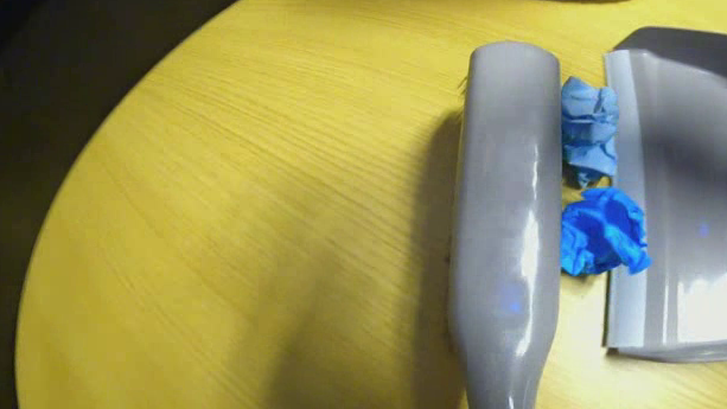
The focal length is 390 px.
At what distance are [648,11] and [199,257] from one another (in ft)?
1.139

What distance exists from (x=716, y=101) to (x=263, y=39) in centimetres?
31.3

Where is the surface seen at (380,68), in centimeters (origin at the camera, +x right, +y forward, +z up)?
(0.3, 21.3, 9.1)

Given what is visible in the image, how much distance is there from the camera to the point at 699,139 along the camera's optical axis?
5.55 inches

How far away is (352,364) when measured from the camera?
150mm

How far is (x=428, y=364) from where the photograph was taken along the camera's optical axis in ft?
0.460

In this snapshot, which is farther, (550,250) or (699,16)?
(699,16)

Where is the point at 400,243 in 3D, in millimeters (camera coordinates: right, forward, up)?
(16, 165, -19)

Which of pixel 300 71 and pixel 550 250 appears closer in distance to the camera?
pixel 550 250

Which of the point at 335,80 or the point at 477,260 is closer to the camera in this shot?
the point at 477,260

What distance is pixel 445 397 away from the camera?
0.132 m

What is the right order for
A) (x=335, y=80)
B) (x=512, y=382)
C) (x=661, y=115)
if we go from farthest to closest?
(x=335, y=80) → (x=661, y=115) → (x=512, y=382)

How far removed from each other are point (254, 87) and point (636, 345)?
273 mm

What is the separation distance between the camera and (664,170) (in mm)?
141

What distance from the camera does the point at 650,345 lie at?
0.367 ft

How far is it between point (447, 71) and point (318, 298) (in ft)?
0.490

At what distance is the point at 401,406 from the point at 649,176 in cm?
16.7

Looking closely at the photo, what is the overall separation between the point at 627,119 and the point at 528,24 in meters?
0.101

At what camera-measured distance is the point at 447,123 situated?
0.604 ft

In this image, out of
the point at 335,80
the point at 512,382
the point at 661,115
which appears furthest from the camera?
the point at 335,80

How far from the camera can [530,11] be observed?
0.210m

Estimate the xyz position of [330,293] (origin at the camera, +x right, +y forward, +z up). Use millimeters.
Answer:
(-16, 165, -43)

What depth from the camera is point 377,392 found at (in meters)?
0.142
